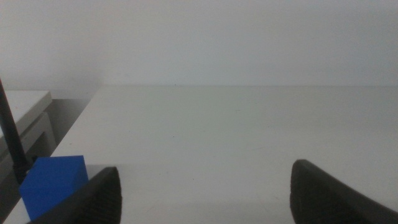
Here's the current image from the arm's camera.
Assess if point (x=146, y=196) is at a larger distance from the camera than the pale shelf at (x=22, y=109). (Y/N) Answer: N
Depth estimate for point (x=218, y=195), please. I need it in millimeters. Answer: 352
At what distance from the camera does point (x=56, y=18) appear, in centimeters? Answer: 57.5
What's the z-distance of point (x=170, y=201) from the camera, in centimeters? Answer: 34.1
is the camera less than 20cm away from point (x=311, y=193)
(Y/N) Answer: Y
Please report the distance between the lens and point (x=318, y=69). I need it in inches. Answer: 24.9
